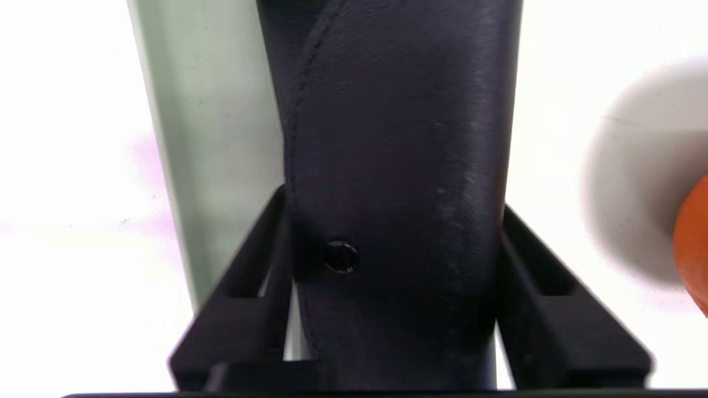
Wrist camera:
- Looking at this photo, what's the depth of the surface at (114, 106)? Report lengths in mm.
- About 126 millimetres.
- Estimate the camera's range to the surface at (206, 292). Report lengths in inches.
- About 6 inches.
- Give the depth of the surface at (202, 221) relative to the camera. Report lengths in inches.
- About 5 inches.
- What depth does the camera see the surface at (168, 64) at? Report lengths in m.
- About 0.12 metres.
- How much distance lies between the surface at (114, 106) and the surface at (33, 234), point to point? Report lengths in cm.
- About 6 centimetres.
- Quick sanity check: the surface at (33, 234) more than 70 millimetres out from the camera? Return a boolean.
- True
